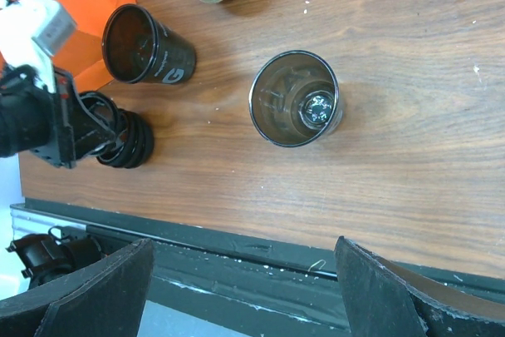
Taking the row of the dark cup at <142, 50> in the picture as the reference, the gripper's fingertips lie below it.
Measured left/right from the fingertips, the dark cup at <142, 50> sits 14 cm left.
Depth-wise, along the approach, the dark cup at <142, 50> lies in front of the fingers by 36 cm.
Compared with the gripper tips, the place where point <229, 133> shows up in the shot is higher.
